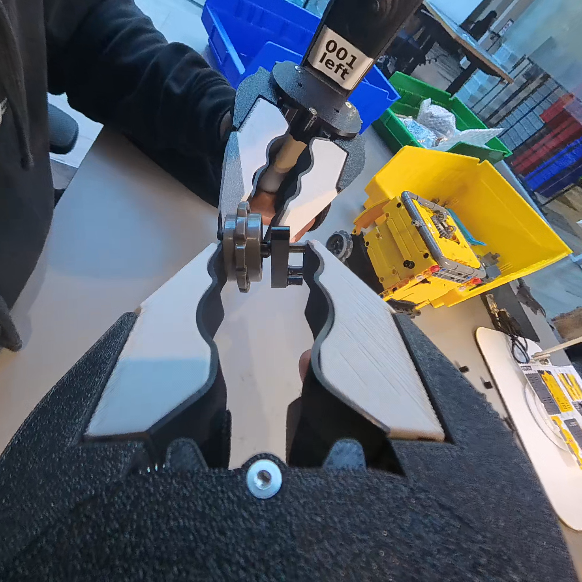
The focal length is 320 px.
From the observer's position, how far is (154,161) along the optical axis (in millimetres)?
323

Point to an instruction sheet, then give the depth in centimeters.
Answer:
(577, 424), 45.4 centimeters

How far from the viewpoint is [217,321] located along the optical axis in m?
0.106

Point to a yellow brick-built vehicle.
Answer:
(422,256)

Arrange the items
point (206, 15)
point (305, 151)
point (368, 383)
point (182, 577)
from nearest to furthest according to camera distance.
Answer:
1. point (182, 577)
2. point (368, 383)
3. point (305, 151)
4. point (206, 15)

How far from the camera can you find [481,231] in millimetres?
625

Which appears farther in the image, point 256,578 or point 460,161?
point 460,161

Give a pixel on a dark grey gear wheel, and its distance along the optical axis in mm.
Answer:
[243, 251], 125 mm

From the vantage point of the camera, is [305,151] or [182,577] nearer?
[182,577]

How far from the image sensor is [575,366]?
2.225 meters

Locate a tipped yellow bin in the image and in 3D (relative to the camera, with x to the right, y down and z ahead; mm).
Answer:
(483, 207), at (354, -157, 616)

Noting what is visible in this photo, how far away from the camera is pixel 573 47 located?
4.051 m

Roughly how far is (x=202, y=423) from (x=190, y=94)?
0.310 meters

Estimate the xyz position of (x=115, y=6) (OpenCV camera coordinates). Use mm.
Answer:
(-161, -259, 264)

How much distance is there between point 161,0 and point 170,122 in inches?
105.08

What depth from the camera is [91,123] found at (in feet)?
3.688

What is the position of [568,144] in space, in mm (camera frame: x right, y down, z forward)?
(3378, -1814, 4096)

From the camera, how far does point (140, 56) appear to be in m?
0.271

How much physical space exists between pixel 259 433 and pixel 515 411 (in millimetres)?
342

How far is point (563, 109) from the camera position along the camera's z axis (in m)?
4.135

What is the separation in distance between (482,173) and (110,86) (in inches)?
24.37
